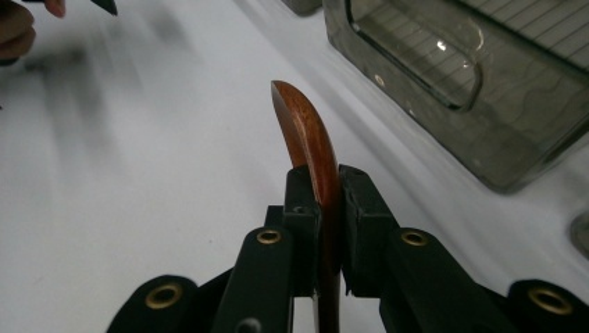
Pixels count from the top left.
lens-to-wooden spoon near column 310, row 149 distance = 9 cm
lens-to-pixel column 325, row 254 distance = 8 cm
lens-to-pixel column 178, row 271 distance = 16 cm
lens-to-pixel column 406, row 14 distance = 12 cm
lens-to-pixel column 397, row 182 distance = 15 cm
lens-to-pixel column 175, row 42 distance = 25 cm
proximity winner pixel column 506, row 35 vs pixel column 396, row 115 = pixel column 506, row 35
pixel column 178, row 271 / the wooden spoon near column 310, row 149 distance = 11 cm
